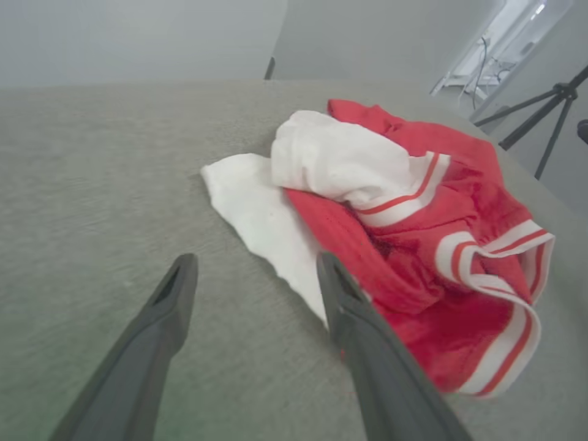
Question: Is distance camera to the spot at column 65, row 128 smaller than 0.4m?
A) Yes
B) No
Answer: A) Yes

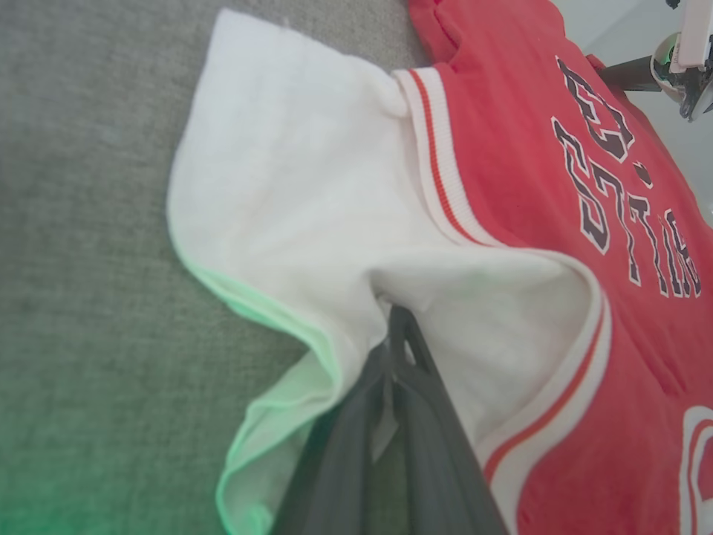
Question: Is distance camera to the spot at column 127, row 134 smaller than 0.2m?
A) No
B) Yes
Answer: B) Yes

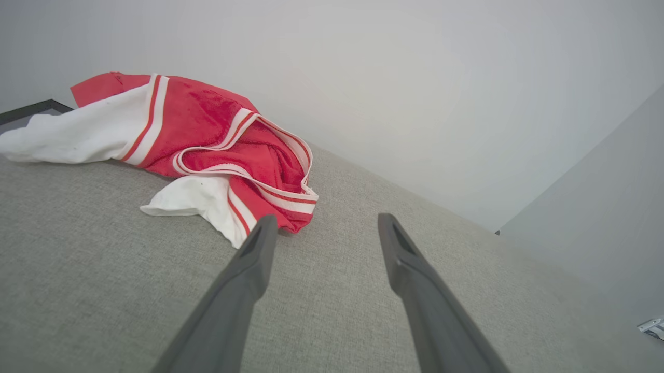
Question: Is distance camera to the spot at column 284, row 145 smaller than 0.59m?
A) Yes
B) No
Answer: A) Yes

